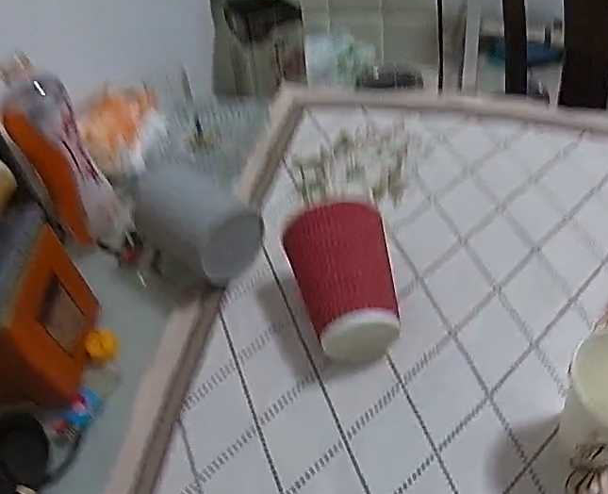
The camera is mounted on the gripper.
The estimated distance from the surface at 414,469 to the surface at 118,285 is 34.4 cm.
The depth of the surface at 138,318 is 52.8 cm.
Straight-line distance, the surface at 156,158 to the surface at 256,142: 11.8 cm.
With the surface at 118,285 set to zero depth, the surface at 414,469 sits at -18.1 cm.
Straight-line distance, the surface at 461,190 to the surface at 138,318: 34.2 cm.
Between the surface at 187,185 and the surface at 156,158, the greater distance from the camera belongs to the surface at 156,158.
